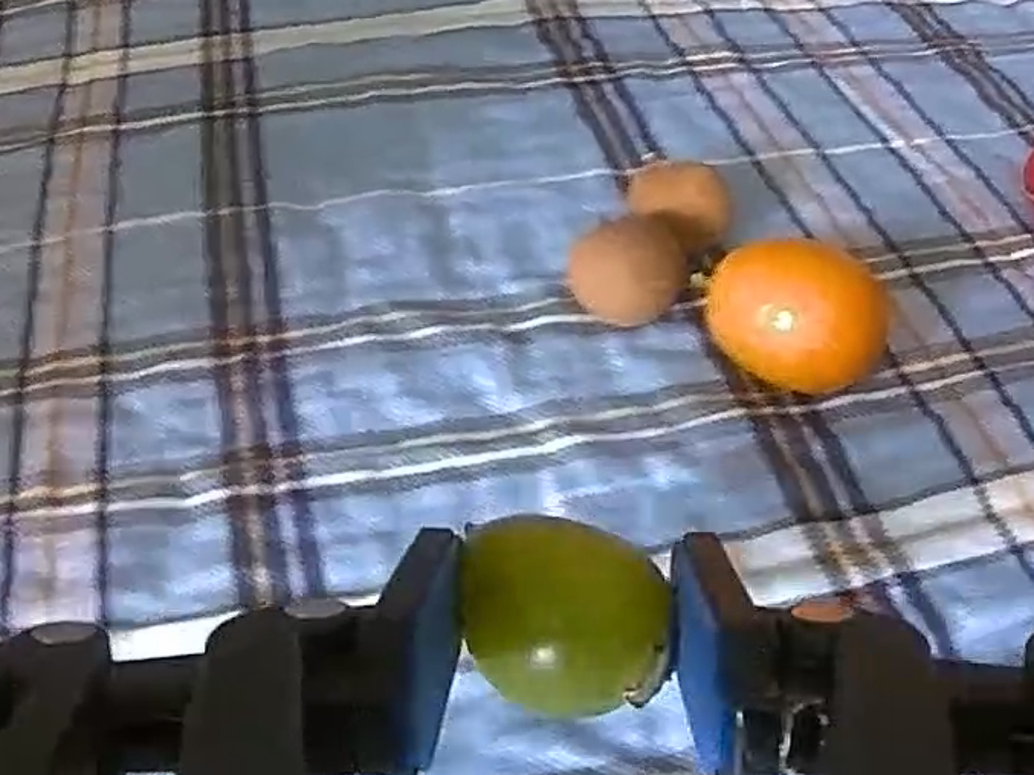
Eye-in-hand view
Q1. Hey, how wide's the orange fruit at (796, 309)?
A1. roughly 3.9 centimeters

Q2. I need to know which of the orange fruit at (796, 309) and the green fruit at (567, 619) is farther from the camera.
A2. My answer is the orange fruit.

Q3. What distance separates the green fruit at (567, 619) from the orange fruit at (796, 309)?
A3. Somewhere around 10.5 centimeters.

